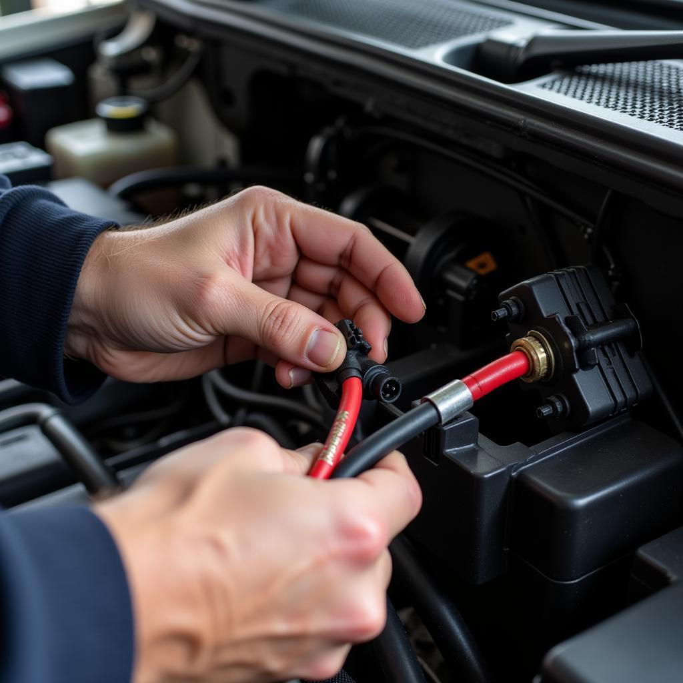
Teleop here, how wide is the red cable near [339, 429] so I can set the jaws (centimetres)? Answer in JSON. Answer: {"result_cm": 1.5}
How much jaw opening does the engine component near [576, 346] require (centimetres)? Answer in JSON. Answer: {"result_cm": 9.1}
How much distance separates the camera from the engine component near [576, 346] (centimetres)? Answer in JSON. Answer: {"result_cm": 91.0}
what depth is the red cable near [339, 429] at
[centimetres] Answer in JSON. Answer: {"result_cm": 86.4}
